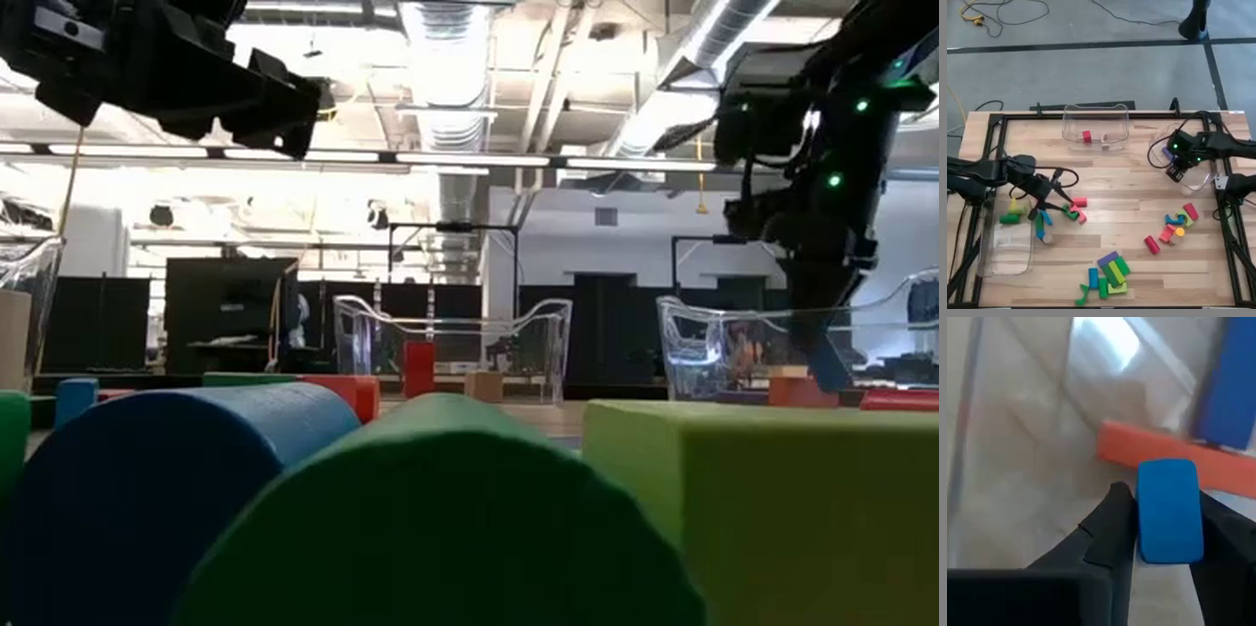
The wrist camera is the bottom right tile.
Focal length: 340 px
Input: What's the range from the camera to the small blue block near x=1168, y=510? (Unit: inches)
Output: 3.2 inches
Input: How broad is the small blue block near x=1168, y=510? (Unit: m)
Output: 0.015 metres
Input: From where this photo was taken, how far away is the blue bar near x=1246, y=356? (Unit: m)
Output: 0.143 metres
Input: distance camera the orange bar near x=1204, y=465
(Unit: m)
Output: 0.133 metres
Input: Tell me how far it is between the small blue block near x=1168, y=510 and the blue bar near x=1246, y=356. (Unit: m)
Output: 0.092 metres
